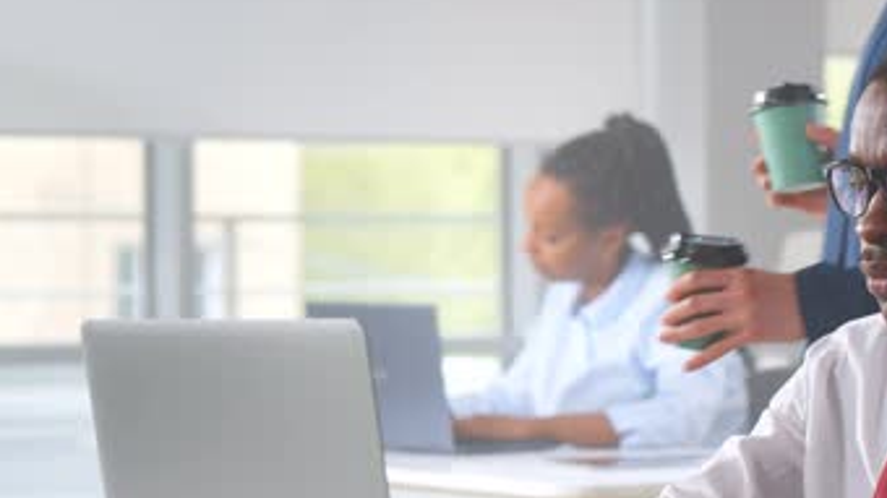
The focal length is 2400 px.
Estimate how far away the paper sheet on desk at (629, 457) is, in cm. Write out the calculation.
Endpoints: (547, 458), (708, 456)
Physical size ~ 27.1 cm
Size in the image = sqrt((708 - 547)**2 + (458 - 456)**2) = 161 px
Depth = focal length * physical size / size in the image = 2400 * 27.1 / 161 = 404.0 cm
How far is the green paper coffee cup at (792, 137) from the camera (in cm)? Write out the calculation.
Endpoints: (786, 81), (790, 194)
Physical size ~ 11.8 cm
Size in the image = sqrt((790 - 786)**2 + (194 - 81)**2) = 113 px
Depth = focal length * physical size / size in the image = 2400 * 11.8 / 113 = 250.6 cm
